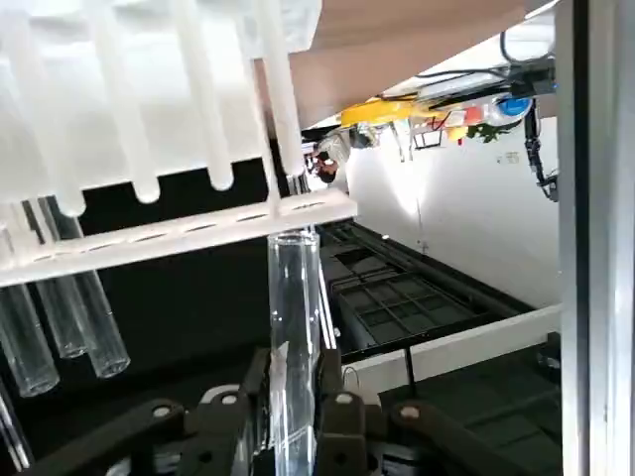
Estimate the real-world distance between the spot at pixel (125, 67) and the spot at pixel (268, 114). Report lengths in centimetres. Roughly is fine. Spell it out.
forty-four centimetres
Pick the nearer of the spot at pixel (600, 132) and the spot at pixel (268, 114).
the spot at pixel (600, 132)
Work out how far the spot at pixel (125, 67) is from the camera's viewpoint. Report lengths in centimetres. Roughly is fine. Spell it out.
fourteen centimetres
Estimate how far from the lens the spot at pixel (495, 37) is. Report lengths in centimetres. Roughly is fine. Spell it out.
thirty-five centimetres
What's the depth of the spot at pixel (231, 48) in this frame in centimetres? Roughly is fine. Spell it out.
eighteen centimetres
